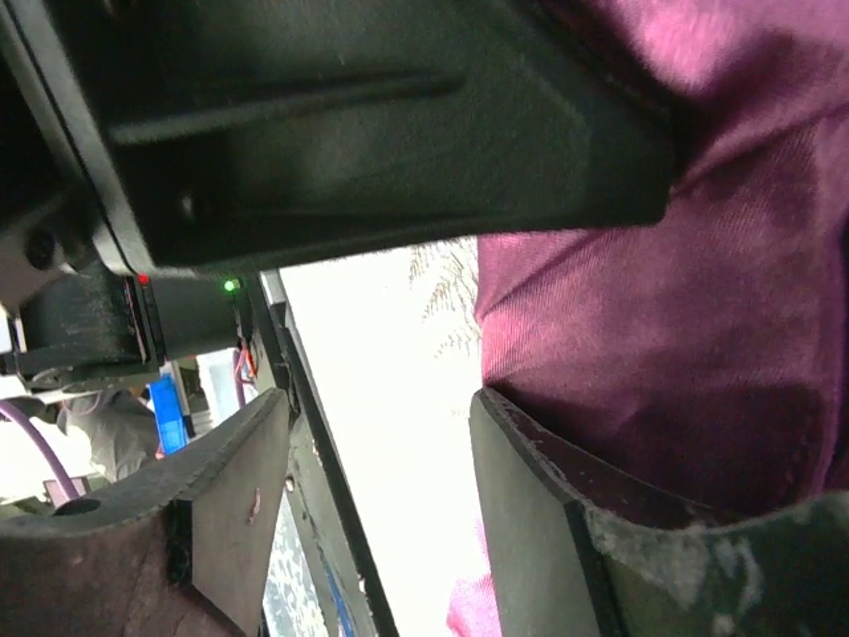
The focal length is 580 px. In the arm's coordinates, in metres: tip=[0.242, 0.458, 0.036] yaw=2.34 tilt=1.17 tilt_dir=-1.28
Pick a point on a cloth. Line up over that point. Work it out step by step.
Cloth: at (710, 341)
Going straight down, the gripper lands at: (475, 370)
Gap right in the image ≈ 0.066 m
Gap up in the image ≈ 0.038 m
Image right, in the arm's axes = (cos(yaw), sin(yaw)) = (cos(2.34), sin(2.34)) = (-0.696, 0.718)
Image up, in the arm's axes = (-sin(yaw), cos(yaw)) = (-0.718, -0.696)
Move = gap right · image right + gap up · image up = 0.066 · (-0.696, 0.718) + 0.038 · (-0.718, -0.696) = (-0.073, 0.021) m
Target = tip + move = (0.242, 0.458) + (-0.073, 0.021) = (0.169, 0.479) m
Distance to move = √((-0.073)² + 0.021²) = 0.076 m
Lined up already (within 0.02 m)? 0.076 ≥ 0.02, so no
